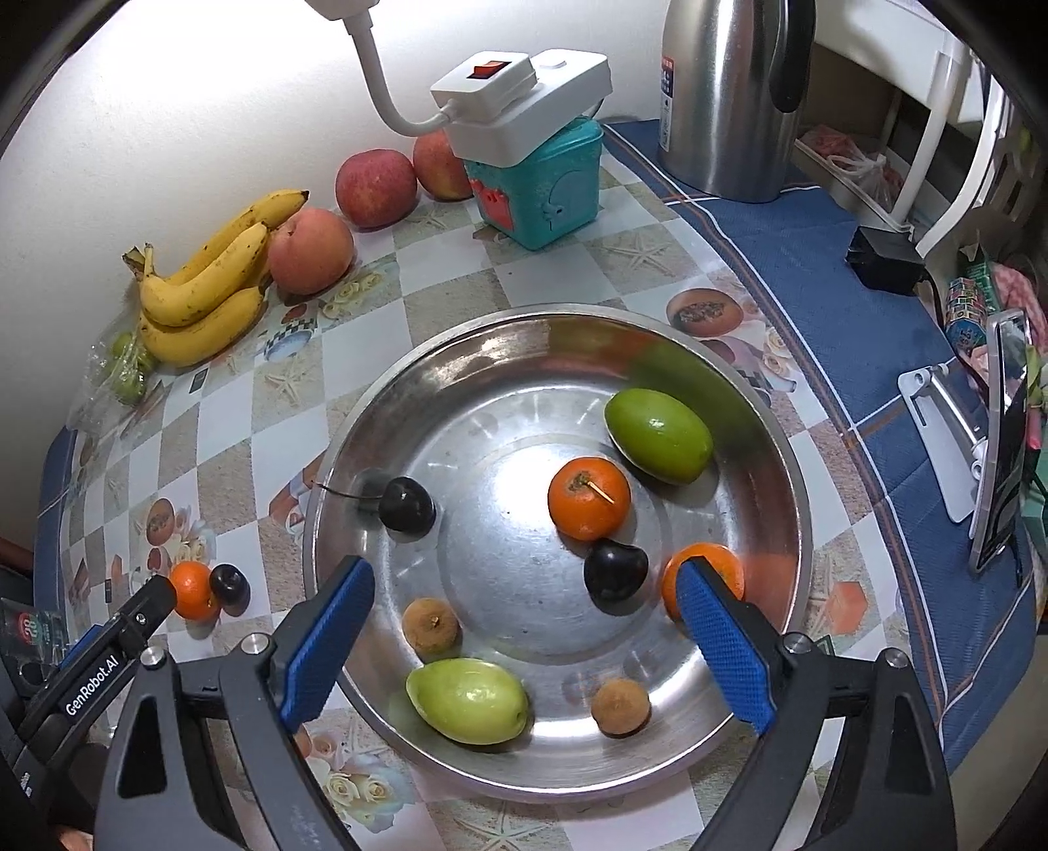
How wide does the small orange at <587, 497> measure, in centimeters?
3.6

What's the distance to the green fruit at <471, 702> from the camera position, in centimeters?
14.0

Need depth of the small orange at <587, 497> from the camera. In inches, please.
6.5

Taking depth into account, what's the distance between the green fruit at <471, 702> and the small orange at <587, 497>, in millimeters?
99

